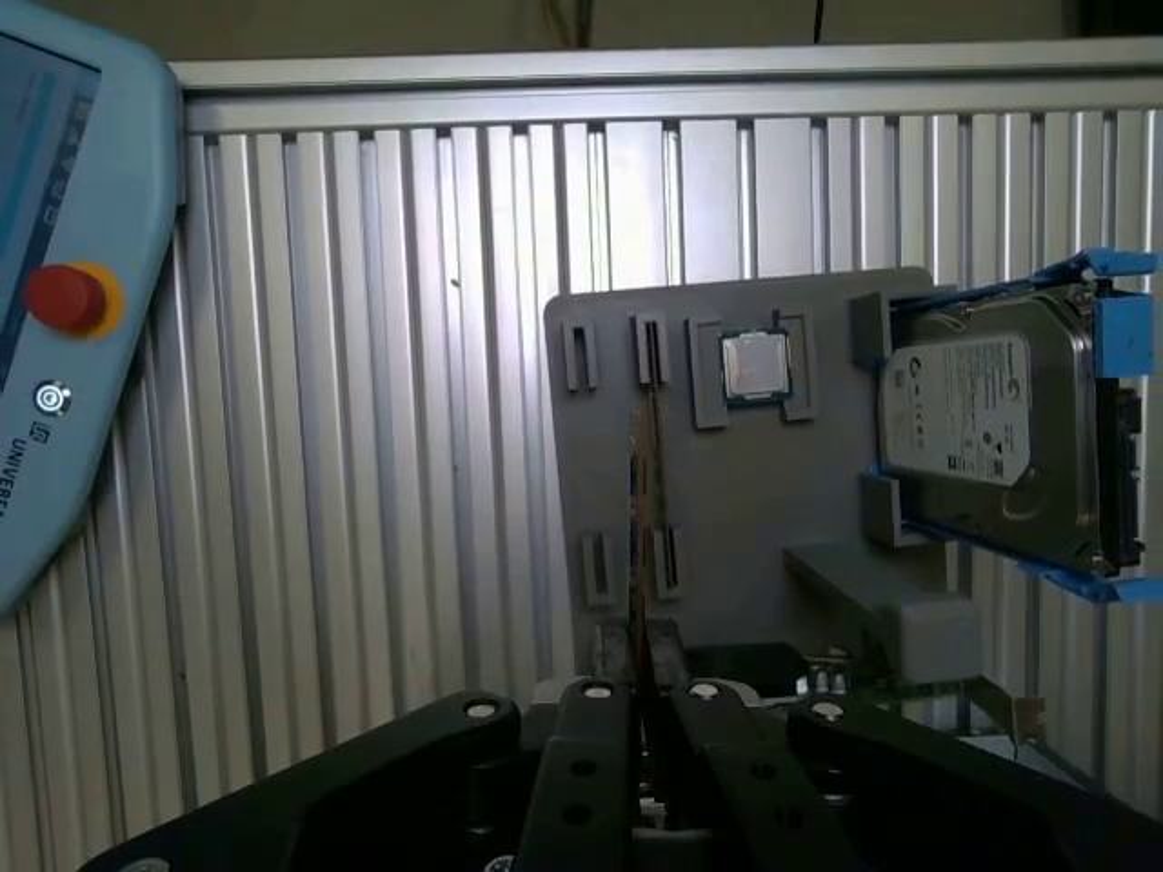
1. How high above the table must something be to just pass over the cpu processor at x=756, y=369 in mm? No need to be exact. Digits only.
21
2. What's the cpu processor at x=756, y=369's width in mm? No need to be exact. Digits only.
33
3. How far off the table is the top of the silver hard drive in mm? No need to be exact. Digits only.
155
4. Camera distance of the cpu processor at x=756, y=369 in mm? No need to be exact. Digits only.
363
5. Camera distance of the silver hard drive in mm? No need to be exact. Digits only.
278
